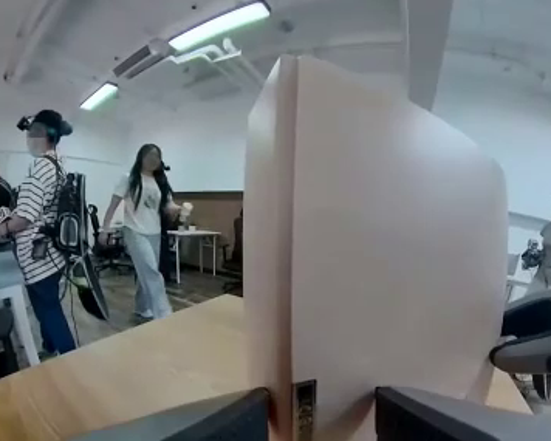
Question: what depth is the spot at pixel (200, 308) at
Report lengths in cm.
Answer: about 62.4 centimeters

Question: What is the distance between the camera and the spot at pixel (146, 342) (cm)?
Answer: about 41.9 centimeters

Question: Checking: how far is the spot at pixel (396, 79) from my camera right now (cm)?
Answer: about 266.3 centimeters

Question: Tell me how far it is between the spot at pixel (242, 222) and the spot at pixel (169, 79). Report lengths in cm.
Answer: about 273.2 centimeters

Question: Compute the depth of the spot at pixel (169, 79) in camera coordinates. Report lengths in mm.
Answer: about 3614 millimeters

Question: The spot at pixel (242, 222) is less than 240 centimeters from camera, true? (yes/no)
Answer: no

